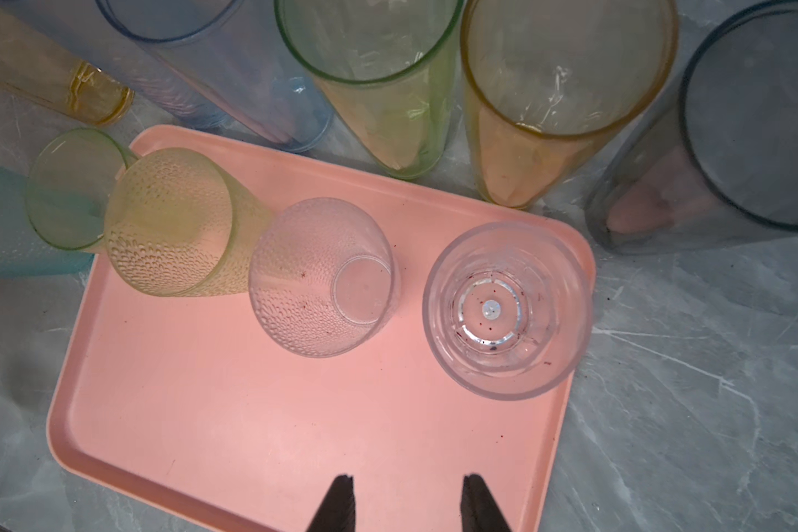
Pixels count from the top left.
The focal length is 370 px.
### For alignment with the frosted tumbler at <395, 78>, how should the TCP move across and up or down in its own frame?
Left by 10 mm and up by 91 mm.

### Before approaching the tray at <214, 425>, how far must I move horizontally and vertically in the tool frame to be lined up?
Left by 160 mm and down by 134 mm.

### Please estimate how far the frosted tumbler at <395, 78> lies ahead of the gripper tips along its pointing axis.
108 mm.

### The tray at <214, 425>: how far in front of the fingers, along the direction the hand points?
152 mm.

